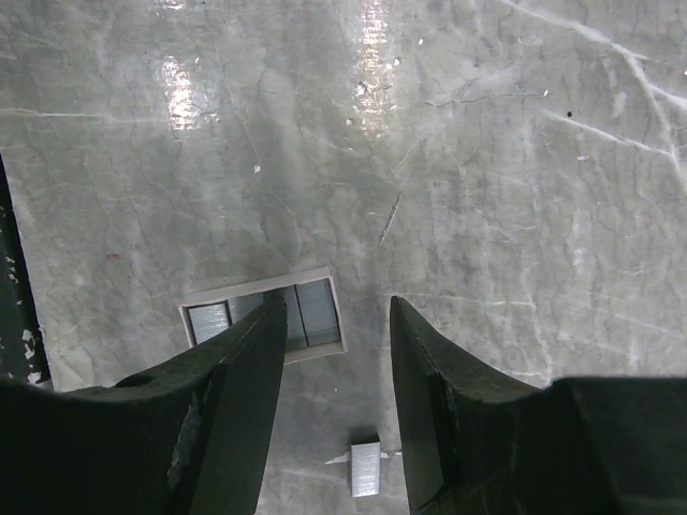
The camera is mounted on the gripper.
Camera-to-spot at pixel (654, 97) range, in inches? 6.3 inches
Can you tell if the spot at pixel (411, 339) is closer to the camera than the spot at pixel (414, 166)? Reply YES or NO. YES
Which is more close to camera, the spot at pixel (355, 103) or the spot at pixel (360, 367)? the spot at pixel (355, 103)
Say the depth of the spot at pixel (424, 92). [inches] 5.8 inches
